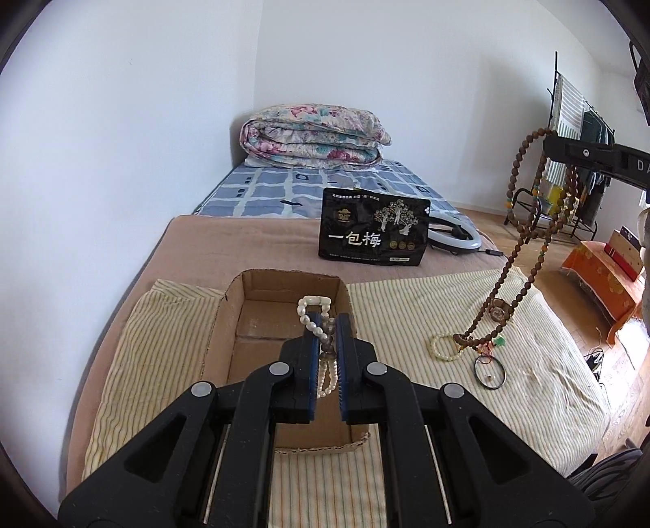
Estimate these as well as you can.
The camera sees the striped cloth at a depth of 44.8 centimetres.
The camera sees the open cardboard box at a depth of 30.4 centimetres.
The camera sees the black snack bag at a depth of 52.0 centimetres.
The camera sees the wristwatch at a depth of 40.9 centimetres.
